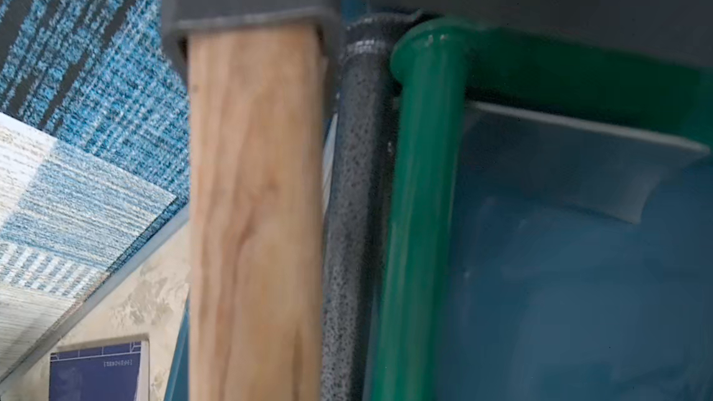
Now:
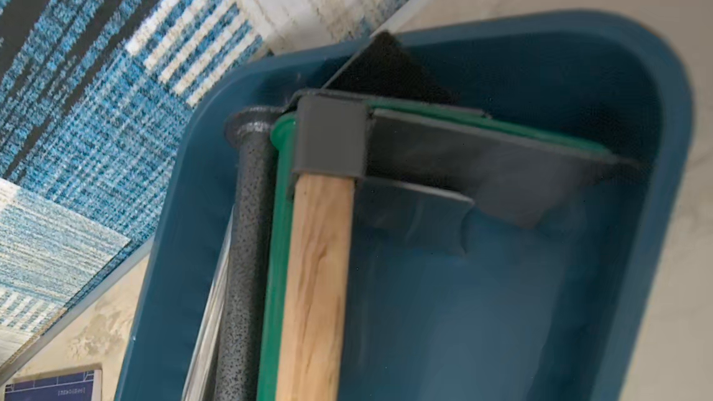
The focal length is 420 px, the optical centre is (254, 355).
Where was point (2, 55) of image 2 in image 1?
out of view
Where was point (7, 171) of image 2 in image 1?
[42, 121]
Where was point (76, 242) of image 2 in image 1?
[118, 200]
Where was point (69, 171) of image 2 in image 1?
[109, 118]
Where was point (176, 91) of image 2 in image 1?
hidden
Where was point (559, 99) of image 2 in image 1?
out of view
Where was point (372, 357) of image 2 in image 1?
[478, 339]
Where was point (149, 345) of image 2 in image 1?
hidden
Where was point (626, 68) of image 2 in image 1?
out of view
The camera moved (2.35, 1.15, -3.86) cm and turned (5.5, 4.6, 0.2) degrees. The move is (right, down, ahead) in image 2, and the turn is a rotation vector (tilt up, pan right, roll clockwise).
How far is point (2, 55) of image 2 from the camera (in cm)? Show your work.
Match in image 1: out of view, so can't triangulate
Depth: about 26.2 cm
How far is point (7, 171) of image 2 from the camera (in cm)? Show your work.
Match in image 1: (42, 121)
Lens distortion: small, but non-square pixels can throw off triangulation
Depth: about 33.3 cm
